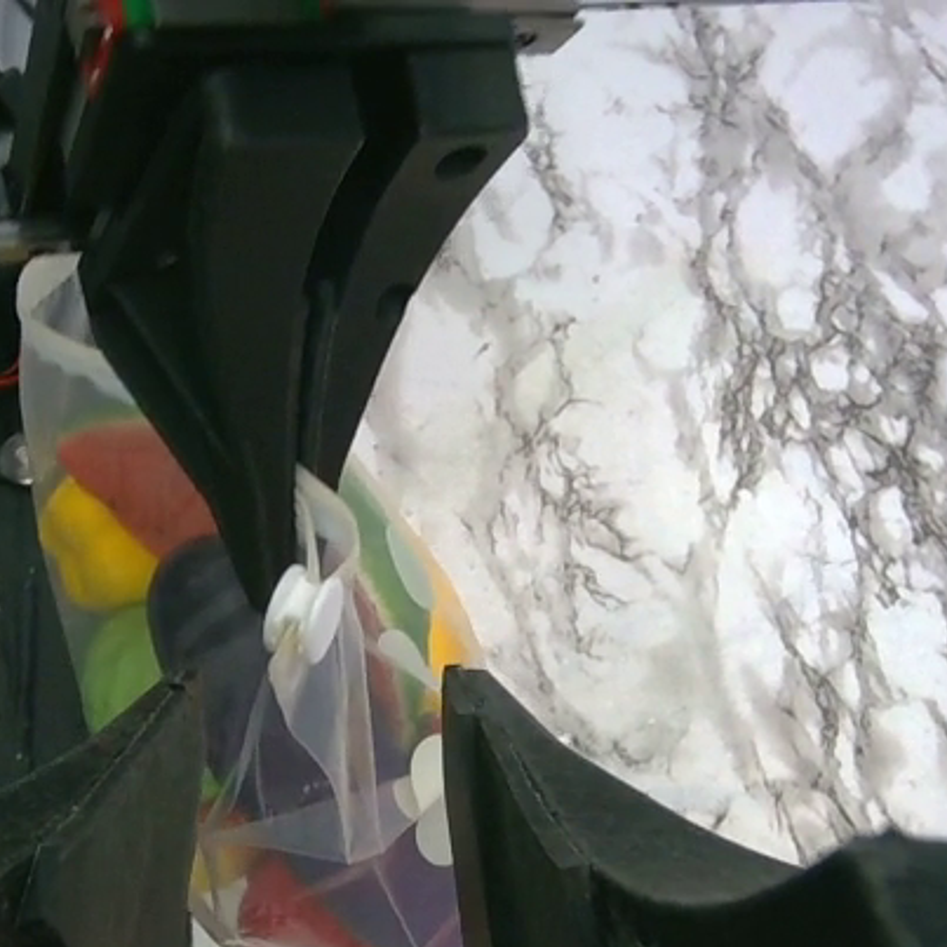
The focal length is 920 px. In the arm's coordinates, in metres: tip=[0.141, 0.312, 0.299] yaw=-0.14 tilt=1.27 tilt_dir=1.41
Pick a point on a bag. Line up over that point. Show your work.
Bag: at (323, 776)
Spot straight below the gripper: (328, 756)
Offset right in the image ≈ -0.002 m
Offset up in the image ≈ -0.002 m
Image right, in the arm's axes = (cos(yaw), sin(yaw)) = (cos(-0.14), sin(-0.14)) = (0.990, -0.140)
Image up, in the arm's axes = (-sin(yaw), cos(yaw)) = (0.140, 0.990)
Move = offset right · image right + offset up · image up = -0.002 · (0.990, -0.140) + (-0.002) · (0.140, 0.990) = (-0.002, -0.002) m
Target = tip + move = (0.141, 0.312) + (-0.002, -0.002) = (0.139, 0.310) m
Length of the move = √((-0.002)² + (-0.002)²) = 0.003 m
Already lined up (within 0.02 m)? 0.003 < 0.02, so yes
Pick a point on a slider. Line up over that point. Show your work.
Slider: at (301, 616)
Spot straight below the gripper: (328, 756)
Offset right in the image ≈ -0.005 m
Offset up in the image ≈ 0.017 m
Image right, in the arm's axes = (cos(yaw), sin(yaw)) = (cos(-0.14), sin(-0.14)) = (0.990, -0.140)
Image up, in the arm's axes = (-sin(yaw), cos(yaw)) = (0.140, 0.990)
Move = offset right · image right + offset up · image up = -0.005 · (0.990, -0.140) + 0.017 · (0.140, 0.990) = (-0.003, 0.018) m
Target = tip + move = (0.141, 0.312) + (-0.003, 0.018) = (0.138, 0.330) m
Length of the move = √((-0.003)² + 0.018²) = 0.018 m
Already lined up (within 0.02 m)? 0.018 < 0.02, so yes
